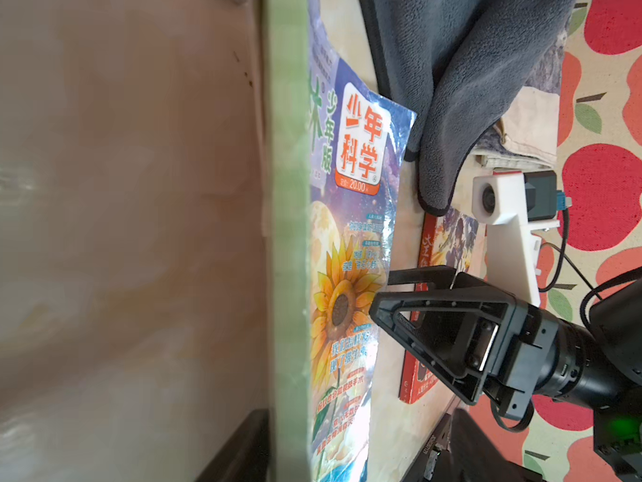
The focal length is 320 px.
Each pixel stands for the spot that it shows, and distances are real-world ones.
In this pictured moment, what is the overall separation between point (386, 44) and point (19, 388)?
23.9cm

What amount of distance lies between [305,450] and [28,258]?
0.293ft

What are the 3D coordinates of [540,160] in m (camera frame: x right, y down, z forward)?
(0.323, -0.111, 0.428)

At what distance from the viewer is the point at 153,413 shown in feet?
0.427

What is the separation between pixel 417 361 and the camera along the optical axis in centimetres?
32.4

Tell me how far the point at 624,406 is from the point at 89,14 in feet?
1.006

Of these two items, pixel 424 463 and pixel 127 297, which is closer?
pixel 127 297

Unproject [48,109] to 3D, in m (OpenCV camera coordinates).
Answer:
(-0.073, -0.033, 0.097)

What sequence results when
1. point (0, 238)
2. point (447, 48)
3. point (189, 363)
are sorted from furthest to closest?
point (447, 48) → point (189, 363) → point (0, 238)

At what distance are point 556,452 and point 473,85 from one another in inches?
28.47

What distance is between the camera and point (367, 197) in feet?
0.643

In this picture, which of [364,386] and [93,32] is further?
[364,386]

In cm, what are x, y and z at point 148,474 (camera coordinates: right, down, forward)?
(-6.5, 8.5, 13.1)

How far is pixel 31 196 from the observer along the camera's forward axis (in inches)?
3.80

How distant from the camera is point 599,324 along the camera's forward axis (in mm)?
178

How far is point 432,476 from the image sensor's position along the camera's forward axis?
1.395ft

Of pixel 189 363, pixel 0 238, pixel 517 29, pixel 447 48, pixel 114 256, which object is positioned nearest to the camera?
pixel 0 238

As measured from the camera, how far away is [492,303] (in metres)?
0.170

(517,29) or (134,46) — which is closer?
(134,46)

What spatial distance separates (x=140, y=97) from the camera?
11.3cm

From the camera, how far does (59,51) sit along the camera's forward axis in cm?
9.7

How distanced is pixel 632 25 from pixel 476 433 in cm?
79.0

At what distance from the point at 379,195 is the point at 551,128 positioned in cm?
40.6
